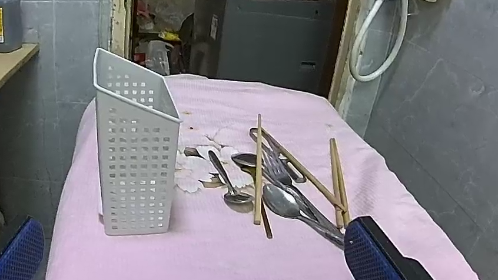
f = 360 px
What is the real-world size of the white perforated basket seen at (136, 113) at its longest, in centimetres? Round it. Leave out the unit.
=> 19
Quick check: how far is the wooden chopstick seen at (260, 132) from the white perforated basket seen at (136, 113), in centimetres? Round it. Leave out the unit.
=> 32
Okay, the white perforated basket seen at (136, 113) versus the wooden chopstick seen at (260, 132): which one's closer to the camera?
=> white perforated basket
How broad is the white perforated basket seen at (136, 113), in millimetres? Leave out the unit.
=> 71
